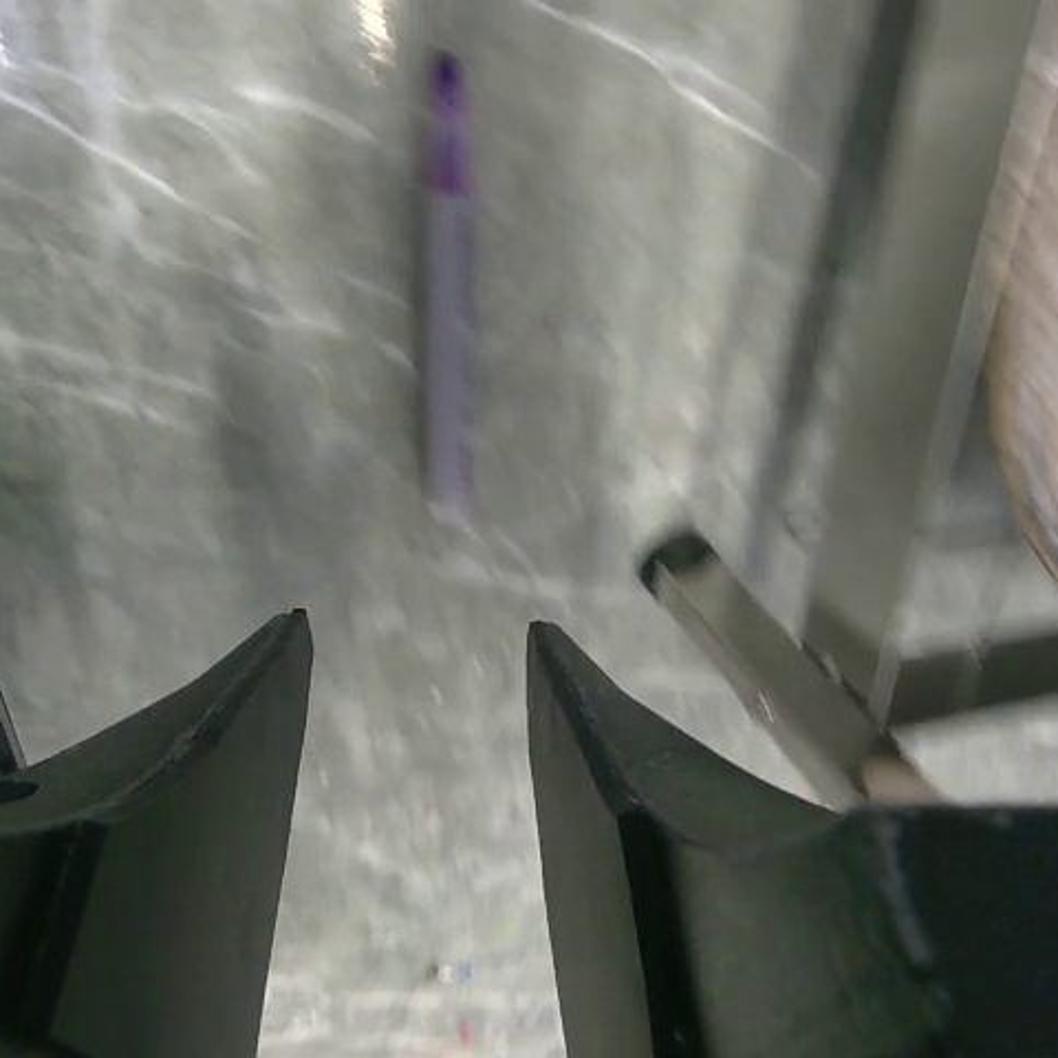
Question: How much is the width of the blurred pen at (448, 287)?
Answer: 0.013 meters

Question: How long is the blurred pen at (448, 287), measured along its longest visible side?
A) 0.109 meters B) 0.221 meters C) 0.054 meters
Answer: A) 0.109 meters

